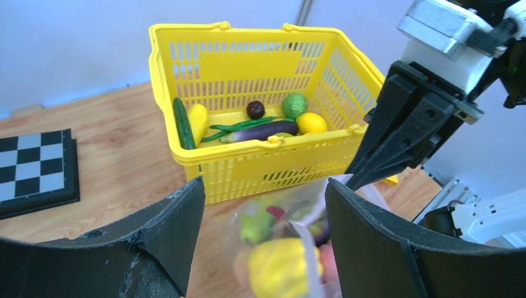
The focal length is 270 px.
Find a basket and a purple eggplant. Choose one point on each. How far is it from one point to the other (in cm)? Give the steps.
Basket: at (221, 66), depth ≈ 61.5 cm
Purple eggplant: at (258, 133), depth ≈ 66.4 cm
Gap in the image plane ≈ 17.1 cm
Depth gap = 66.4 - 61.5 = 4.9 cm
Straight-line distance = √(gap in the image plane² + depth gap²) = √(17.1² + 4.9²) = 17.8 cm
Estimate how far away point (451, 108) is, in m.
0.200
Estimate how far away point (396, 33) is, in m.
0.756
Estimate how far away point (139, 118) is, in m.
0.662
